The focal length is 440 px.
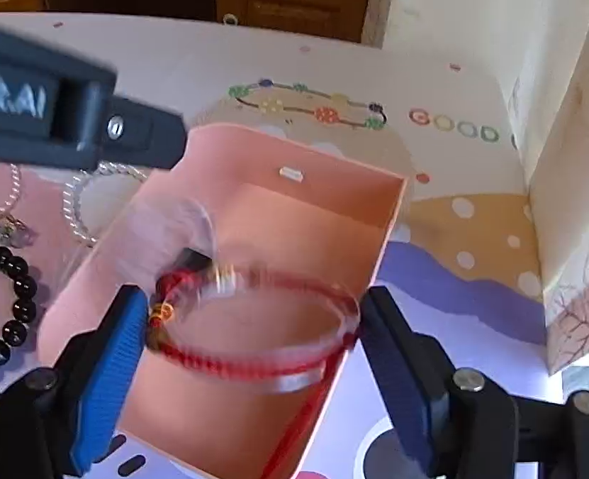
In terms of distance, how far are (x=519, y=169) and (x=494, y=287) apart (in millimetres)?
119

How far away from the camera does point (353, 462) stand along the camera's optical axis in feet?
0.630

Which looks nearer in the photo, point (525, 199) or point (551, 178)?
point (551, 178)

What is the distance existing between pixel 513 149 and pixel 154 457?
0.341 metres

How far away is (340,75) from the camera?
0.368 m

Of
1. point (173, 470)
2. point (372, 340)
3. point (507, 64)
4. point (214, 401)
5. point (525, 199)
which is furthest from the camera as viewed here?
point (507, 64)

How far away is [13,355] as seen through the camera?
20.0cm

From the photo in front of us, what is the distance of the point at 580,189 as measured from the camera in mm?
212

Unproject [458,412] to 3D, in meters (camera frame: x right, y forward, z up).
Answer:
(0.032, 0.075, -0.034)

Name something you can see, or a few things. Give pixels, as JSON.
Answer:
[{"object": "red bracelet", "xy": [252, 323]}]

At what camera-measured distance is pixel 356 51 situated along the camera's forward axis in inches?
15.58

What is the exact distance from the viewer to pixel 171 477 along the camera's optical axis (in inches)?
7.06

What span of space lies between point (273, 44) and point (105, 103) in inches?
14.80

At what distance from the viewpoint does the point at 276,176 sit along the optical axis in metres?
0.267

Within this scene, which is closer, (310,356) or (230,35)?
(310,356)

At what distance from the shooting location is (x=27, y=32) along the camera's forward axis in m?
0.392

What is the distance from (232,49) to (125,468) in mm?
359

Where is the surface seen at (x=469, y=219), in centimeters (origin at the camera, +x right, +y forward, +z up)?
(12.1, 28.3, 1.1)
